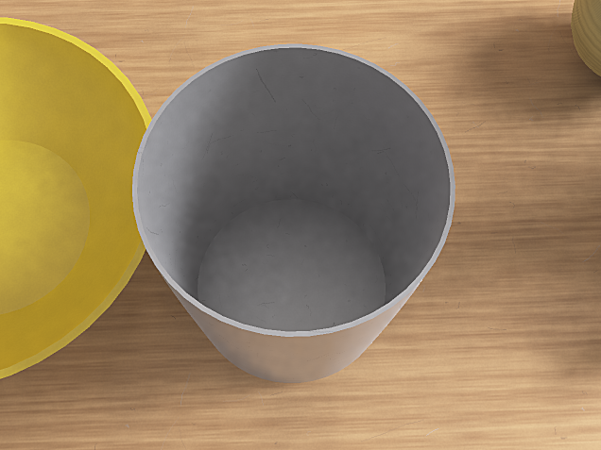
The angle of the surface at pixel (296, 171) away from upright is 4 degrees.
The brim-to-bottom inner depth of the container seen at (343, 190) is 4 inches.
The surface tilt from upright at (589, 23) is 12 degrees.
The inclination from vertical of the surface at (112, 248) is 46 degrees.
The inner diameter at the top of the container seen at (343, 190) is 4 inches.
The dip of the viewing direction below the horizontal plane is 68 degrees.
